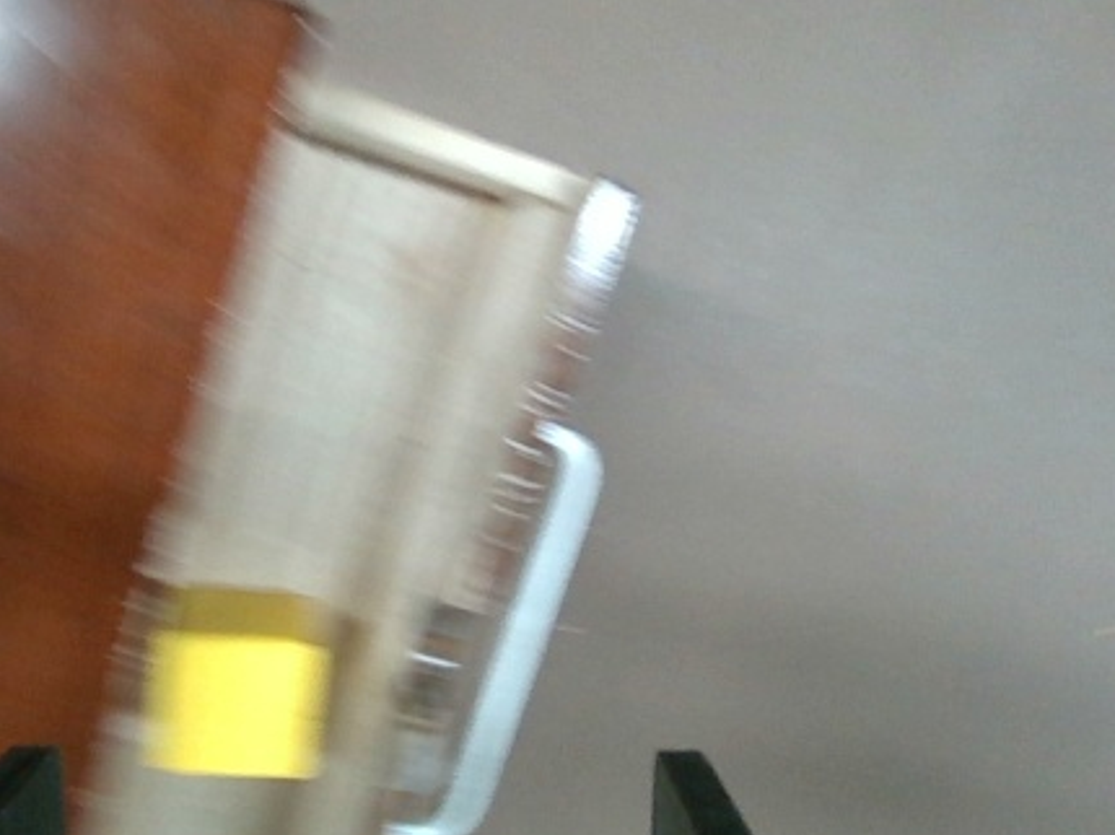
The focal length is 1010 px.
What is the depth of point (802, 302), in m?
0.511
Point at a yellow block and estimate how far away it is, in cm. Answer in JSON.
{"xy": [242, 659], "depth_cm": 34.5}
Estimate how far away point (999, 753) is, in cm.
58.2
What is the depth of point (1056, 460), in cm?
54.8
